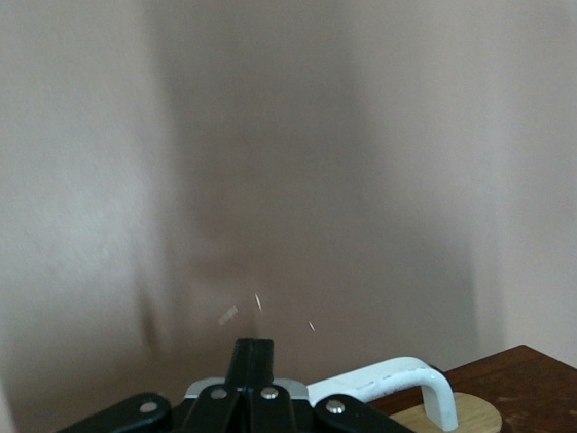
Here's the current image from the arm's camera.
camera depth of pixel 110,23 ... 24.8 centimetres.
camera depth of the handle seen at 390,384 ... 16.9 centimetres.
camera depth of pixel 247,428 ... 10.0 centimetres.
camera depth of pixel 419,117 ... 31.5 centimetres.
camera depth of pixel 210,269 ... 28.4 centimetres.
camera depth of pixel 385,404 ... 24.6 centimetres.
